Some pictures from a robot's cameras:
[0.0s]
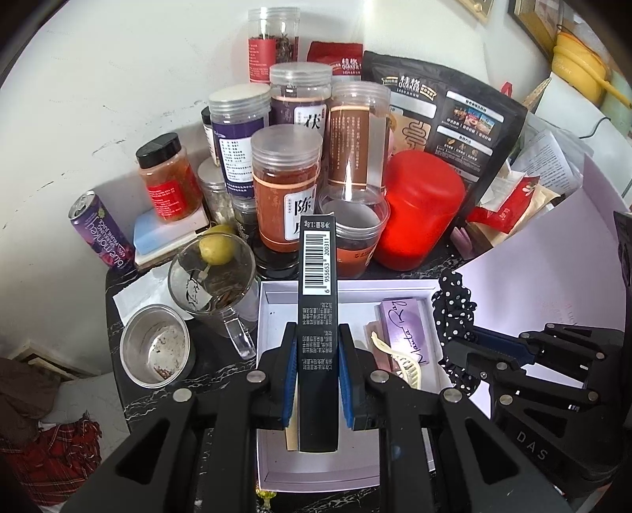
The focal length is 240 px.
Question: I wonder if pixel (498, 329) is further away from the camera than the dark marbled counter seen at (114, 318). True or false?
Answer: False

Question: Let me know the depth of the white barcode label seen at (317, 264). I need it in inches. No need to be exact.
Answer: The depth at the white barcode label seen at (317, 264) is 4 inches.

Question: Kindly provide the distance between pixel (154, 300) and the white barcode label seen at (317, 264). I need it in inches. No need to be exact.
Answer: The distance separating pixel (154, 300) and the white barcode label seen at (317, 264) is roughly 10 inches.

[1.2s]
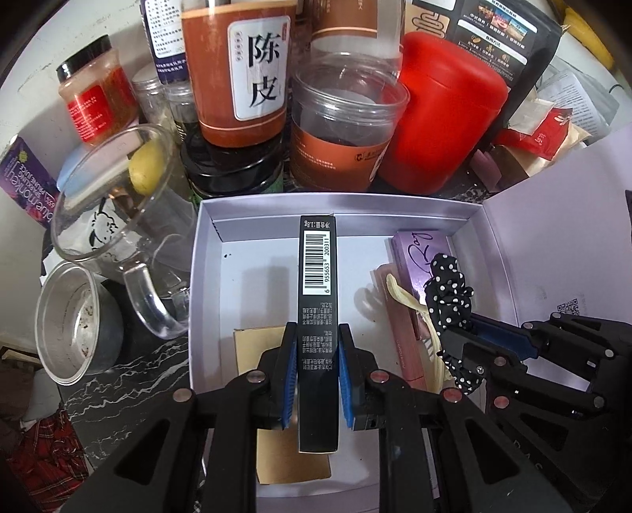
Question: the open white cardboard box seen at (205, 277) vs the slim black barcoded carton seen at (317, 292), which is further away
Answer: Given the open white cardboard box seen at (205, 277) and the slim black barcoded carton seen at (317, 292), the farther one from the lens is the open white cardboard box.

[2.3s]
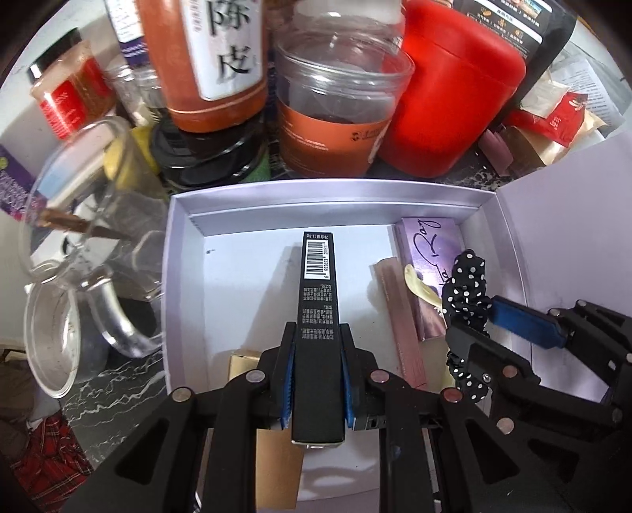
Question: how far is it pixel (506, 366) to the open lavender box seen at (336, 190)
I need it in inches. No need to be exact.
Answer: The distance of pixel (506, 366) from the open lavender box seen at (336, 190) is about 5 inches.

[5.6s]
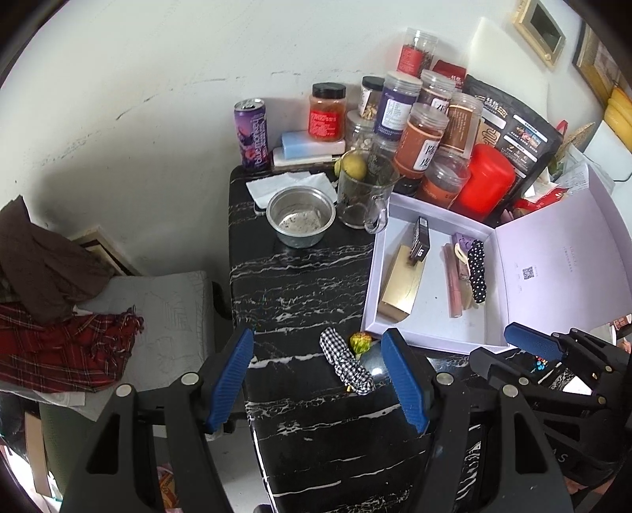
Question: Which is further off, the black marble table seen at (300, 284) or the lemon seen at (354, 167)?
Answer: Ranking the black marble table seen at (300, 284) and the lemon seen at (354, 167) by depth, the farther comes out as the lemon.

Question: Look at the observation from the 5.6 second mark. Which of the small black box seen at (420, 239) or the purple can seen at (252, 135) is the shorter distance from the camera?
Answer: Of the small black box seen at (420, 239) and the purple can seen at (252, 135), the camera is closer to the small black box.

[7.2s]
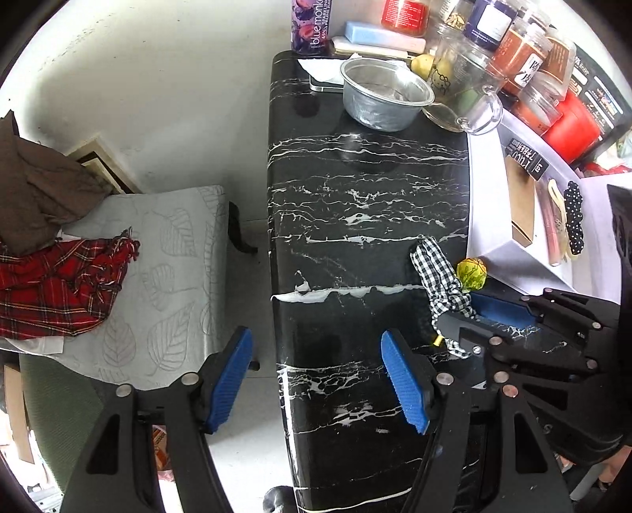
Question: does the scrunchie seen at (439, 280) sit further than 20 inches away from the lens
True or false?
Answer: False

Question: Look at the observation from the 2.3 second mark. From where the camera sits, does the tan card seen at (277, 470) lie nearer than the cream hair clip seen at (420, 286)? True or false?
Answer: True

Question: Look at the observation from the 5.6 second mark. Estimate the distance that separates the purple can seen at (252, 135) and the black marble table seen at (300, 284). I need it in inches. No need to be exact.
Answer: From the purple can seen at (252, 135) to the black marble table seen at (300, 284) it is 11 inches.

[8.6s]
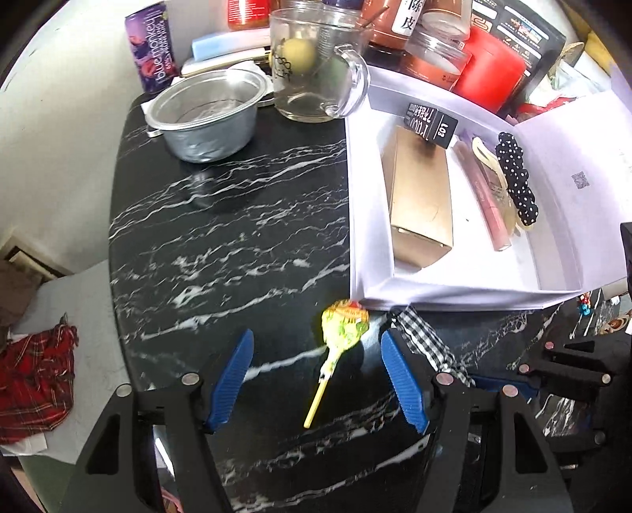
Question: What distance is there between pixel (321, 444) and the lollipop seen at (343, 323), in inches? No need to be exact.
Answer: A straight line from pixel (321, 444) to the lollipop seen at (343, 323) would be 3 inches long.

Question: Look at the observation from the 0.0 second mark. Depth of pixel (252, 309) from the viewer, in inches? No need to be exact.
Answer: The z-distance from the camera to pixel (252, 309) is 9 inches.

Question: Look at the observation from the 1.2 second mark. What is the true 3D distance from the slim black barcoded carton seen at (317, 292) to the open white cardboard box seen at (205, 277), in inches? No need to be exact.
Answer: The direct distance between the slim black barcoded carton seen at (317, 292) and the open white cardboard box seen at (205, 277) works out to 3 inches.

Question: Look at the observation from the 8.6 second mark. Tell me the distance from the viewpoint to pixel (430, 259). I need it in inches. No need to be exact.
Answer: The distance from the camera to pixel (430, 259) is 6 inches.

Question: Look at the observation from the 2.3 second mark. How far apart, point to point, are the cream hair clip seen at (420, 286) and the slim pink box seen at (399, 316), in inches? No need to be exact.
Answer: Going straight from the cream hair clip seen at (420, 286) to the slim pink box seen at (399, 316) covers 1 inch.

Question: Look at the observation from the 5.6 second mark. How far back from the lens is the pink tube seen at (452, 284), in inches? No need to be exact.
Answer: The depth at the pink tube seen at (452, 284) is 14 inches.

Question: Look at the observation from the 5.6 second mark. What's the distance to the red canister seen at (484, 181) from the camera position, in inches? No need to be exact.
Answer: Relative to the camera, the red canister seen at (484, 181) sits at a depth of 13 inches.

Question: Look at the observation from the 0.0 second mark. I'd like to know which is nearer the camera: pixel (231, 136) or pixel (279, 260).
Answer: Out of pixel (231, 136) and pixel (279, 260), closest to the camera is pixel (231, 136).

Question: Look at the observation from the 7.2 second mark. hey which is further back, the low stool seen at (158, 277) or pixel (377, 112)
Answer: Seen from the camera, of the low stool seen at (158, 277) and pixel (377, 112) the further one is the low stool seen at (158, 277).

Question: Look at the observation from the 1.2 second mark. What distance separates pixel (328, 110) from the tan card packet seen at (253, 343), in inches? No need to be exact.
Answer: As the crow flies, pixel (328, 110) to the tan card packet seen at (253, 343) is 6 inches.

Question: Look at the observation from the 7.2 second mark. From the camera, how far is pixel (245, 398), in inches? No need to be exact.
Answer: The estimated depth of pixel (245, 398) from the camera is 32 inches.

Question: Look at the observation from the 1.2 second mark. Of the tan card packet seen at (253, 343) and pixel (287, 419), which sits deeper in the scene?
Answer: Checking the tan card packet seen at (253, 343) against pixel (287, 419), the farther from the camera turns out to be the tan card packet seen at (253, 343).

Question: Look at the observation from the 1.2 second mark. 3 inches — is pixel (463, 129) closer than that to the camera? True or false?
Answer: False

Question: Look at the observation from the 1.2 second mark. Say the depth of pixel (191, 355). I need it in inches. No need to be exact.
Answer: The estimated depth of pixel (191, 355) from the camera is 4 inches.

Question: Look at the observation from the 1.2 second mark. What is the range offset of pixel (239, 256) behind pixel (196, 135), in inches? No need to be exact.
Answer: Taking pixel (196, 135) as the reference, pixel (239, 256) is farther away by 2 inches.

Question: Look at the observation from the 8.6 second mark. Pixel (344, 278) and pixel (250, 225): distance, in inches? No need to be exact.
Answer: Going straight from pixel (344, 278) to pixel (250, 225) covers 3 inches.

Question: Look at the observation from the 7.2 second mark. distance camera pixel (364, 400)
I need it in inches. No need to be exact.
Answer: The picture puts pixel (364, 400) at a depth of 6 inches.

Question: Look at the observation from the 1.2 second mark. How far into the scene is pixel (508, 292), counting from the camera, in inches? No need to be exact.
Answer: The depth at pixel (508, 292) is 6 inches.

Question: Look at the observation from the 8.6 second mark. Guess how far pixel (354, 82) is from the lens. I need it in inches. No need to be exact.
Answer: Along the camera's viewing axis, pixel (354, 82) is 5 inches out.

